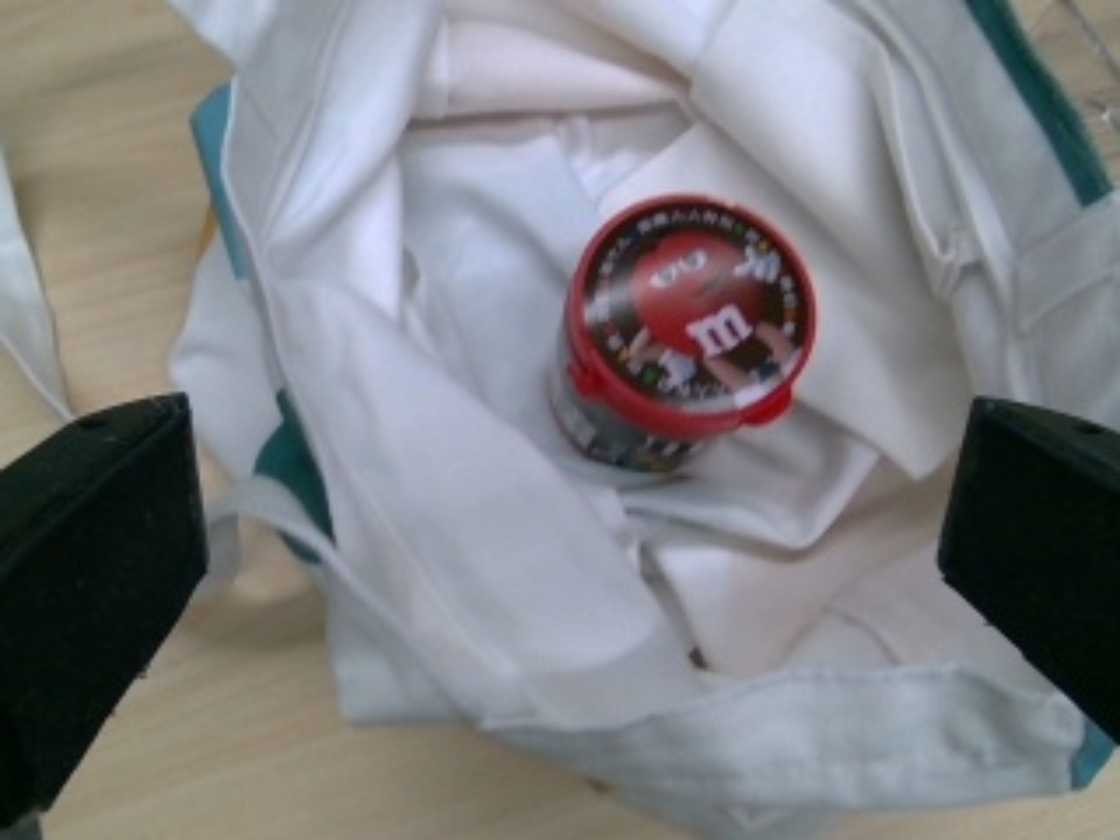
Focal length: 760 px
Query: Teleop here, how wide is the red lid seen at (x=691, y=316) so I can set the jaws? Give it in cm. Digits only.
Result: 6.4
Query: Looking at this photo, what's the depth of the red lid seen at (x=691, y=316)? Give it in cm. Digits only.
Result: 19.3
